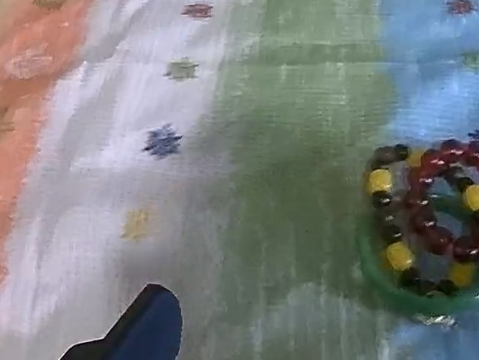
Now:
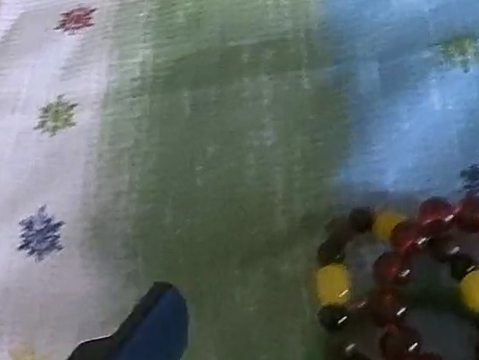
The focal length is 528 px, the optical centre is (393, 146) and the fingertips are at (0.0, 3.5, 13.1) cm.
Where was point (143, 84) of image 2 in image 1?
[251, 58]
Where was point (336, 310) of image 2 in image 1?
[382, 195]
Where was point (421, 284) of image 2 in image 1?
[438, 191]
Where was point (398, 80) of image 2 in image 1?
[431, 75]
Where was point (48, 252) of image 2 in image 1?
[168, 154]
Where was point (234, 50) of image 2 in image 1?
[320, 46]
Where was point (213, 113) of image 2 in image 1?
[303, 81]
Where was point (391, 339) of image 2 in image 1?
[417, 217]
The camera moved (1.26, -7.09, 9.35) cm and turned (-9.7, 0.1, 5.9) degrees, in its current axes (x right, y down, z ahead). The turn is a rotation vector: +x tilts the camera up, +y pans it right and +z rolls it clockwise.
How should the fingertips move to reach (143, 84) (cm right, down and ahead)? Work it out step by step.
Match in image 1: (251, 58)
Lens distortion: large, but it mostly cancels out here
Corrected for the turn = (251, 58) rotated by (9.7, -0.1, -5.9) degrees = (231, -21)
Shift in y = -21 − 84 = -105 px
Pixels from centre = -21 − 146 = -167 px
Depth = (focal length × move down − pixels from centre × move ahead) / shift = (528 × (-7.09) − (-167) × 9.35) / (-105) = (-3743.52 − (-1561.45)) / (-105) = -2182.07 / (-105) = 20.8 cm
Right of the camera ≈ -10.8 cm
Down from the camera ≈ -2.7 cm
From the fingertips = (right, down, depth) − fingertips = (-10.8, -2.7, 20.8) − (0.0, 3.5, 13.1) = (-10.8, -6.2, 7.7) cm
If I closed now, would that point be between the fingertips? no
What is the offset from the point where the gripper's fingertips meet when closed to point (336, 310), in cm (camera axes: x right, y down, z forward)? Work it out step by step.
Match in image 1: (382, 195)
Lens distortion: small
Corrected for the turn = (382, 195) rotated by (9.7, -0.1, -5.9) degrees = (382, 106)
Shift in y = 106 − 310 = -204 px
Pixels from centre = 106 − 146 = -40 px
Depth = (focal length × move down − pixels from centre × move ahead) / shift = (528 × (-7.09) − (-40) × 9.35) / (-204) = (-3743.52 − (-374)) / (-204) = -3369.52 / (-204) = 16.5 cm
Right of the camera ≈ -1.8 cm
Down from the camera ≈ 5.3 cm
From the fingertips = (right, down, depth) − fingertips = (-1.8, 5.3, 16.5) − (0.0, 3.5, 13.1) = (-1.8, 1.8, 3.4) cm
If I closed now, would that point be between the fingertips? no
